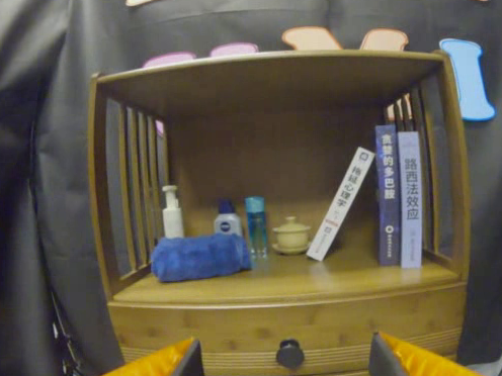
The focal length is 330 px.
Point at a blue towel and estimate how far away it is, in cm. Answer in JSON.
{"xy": [201, 257], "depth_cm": 54.3}
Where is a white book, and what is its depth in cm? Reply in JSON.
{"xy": [363, 159], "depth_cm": 59.6}
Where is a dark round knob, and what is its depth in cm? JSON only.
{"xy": [291, 356], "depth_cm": 41.6}
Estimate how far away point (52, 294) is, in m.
0.718
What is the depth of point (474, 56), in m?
0.802
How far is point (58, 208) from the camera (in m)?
0.711
